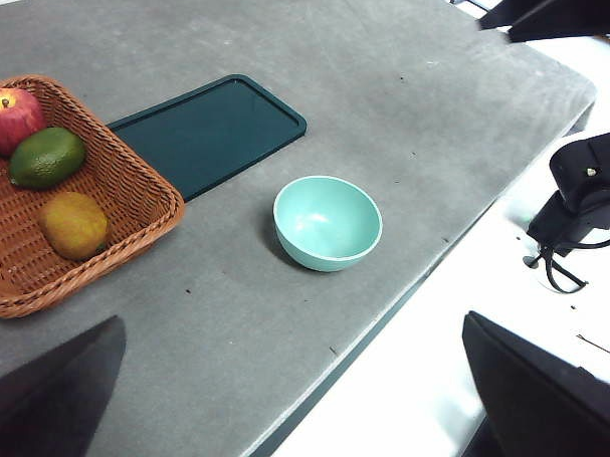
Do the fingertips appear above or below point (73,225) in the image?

below

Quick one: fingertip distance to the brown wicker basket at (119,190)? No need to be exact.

431 mm

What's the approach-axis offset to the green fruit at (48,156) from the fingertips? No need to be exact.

366 mm

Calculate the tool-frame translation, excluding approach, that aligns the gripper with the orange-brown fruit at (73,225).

209 mm left and 87 mm down

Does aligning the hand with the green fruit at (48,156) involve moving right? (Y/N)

N

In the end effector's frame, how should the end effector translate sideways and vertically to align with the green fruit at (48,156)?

259 mm left and 37 mm down

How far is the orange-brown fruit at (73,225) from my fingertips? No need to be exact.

372 mm

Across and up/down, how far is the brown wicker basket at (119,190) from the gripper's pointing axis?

195 mm left and 78 mm down

